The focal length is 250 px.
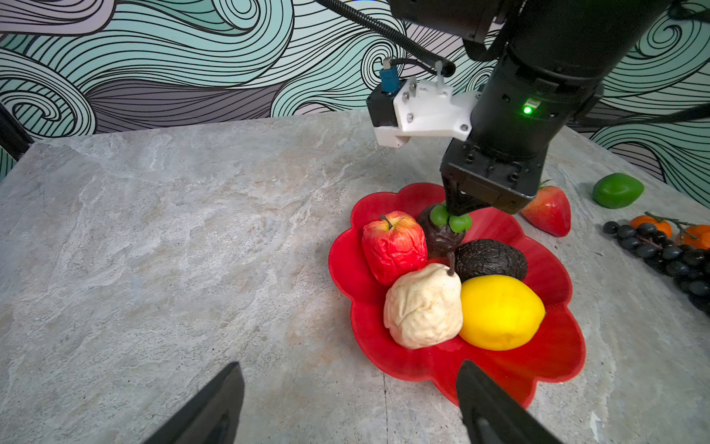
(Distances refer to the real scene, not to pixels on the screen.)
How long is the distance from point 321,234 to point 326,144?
223 mm

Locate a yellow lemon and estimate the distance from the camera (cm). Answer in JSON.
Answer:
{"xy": [499, 311], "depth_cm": 22.6}

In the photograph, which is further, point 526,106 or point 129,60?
point 129,60

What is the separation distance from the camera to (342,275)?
260 mm

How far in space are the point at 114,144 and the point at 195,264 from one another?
0.335 meters

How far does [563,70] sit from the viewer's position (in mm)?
129

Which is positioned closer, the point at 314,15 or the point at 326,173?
the point at 326,173

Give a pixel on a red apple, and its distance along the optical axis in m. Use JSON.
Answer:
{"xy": [392, 246], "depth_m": 0.261}

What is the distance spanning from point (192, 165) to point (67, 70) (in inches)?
10.31

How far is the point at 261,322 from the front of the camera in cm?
26.7

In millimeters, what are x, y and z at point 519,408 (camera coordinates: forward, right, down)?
(68, 47, 46)

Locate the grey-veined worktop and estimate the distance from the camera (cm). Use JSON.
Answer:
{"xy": [192, 230], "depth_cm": 34.0}

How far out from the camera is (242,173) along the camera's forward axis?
0.426 meters

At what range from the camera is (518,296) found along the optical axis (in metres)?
0.231

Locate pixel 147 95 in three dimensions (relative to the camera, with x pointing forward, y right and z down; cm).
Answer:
(48.5, -39.5, -24.2)

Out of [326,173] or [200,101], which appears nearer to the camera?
[326,173]

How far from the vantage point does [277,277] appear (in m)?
0.303

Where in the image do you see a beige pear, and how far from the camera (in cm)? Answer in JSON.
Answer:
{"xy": [423, 308], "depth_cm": 21.2}

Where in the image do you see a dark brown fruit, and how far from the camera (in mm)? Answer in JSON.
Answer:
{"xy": [435, 239], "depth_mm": 292}

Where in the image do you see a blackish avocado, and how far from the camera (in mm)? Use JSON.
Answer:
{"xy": [492, 261], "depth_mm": 268}

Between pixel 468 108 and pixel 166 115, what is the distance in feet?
1.920

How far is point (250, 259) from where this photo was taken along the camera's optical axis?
31.7cm

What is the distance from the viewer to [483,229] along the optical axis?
0.338 metres
